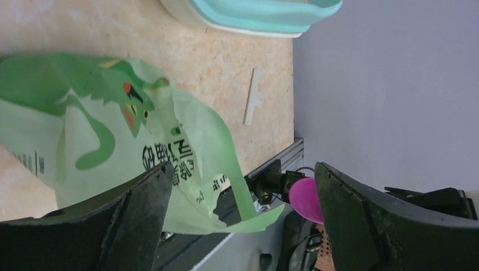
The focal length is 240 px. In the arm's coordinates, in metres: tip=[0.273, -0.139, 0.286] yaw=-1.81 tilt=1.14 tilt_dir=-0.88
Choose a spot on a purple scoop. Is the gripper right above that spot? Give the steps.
Purple scoop: at (303, 194)
Going straight down, the gripper lands at: (137, 151)
Gap right in the image ≈ 0.171 m
Gap up in the image ≈ -0.064 m
Image right, in the arm's axes = (cos(yaw), sin(yaw)) = (cos(-1.81), sin(-1.81)) = (-0.237, -0.972)
Image up, in the arm's axes = (-sin(yaw), cos(yaw)) = (0.972, -0.237)
Move = gap right × image right + gap up × image up = 0.171 × (-0.237, -0.972) + (-0.064) × (0.972, -0.237) = (-0.103, -0.151) m
Target = tip + move = (0.273, -0.139) + (-0.103, -0.151) = (0.170, -0.290) m
Distance to move = √((-0.103)² + (-0.151)²) = 0.183 m
Lined up (within 0.02 m)? 0.183 ≥ 0.02, so no
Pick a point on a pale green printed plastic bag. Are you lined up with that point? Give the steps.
Pale green printed plastic bag: at (100, 119)
Going straight down, the gripper lands at: (137, 151)
Gap right in the image ≈ -0.026 m
Gap up in the image ≈ 0.029 m
Image right, in the arm's axes = (cos(yaw), sin(yaw)) = (cos(-1.81), sin(-1.81)) = (-0.237, -0.972)
Image up, in the arm's axes = (-sin(yaw), cos(yaw)) = (0.972, -0.237)
Move = gap right × image right + gap up × image up = -0.026 × (-0.237, -0.972) + 0.029 × (0.972, -0.237) = (0.034, 0.018) m
Target = tip + move = (0.273, -0.139) + (0.034, 0.018) = (0.307, -0.121) m
Distance to move = √(0.034² + 0.018²) = 0.038 m
Lined up (within 0.02 m)? 0.038 ≥ 0.02, so no
